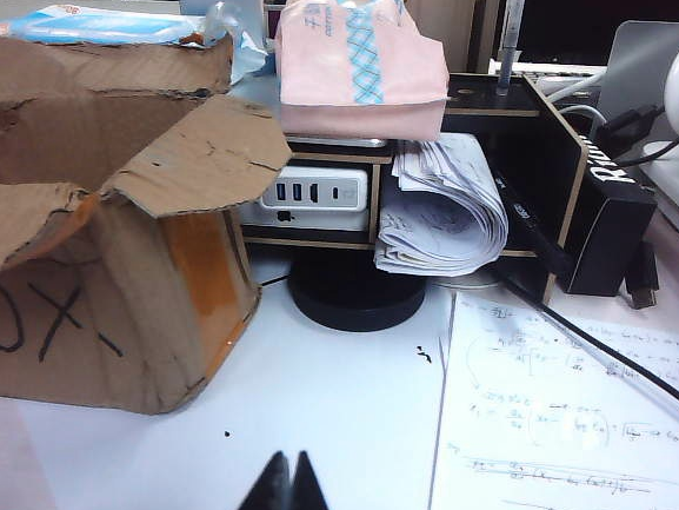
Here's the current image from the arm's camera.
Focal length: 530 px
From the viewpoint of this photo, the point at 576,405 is 31.0 cm away.
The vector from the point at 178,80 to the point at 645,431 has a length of 32.7 cm.
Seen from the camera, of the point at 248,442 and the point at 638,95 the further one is the point at 638,95.
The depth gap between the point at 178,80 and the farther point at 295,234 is 7.7 cm.
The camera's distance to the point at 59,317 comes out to 26.7 cm.
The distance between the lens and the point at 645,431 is 29.4 cm.
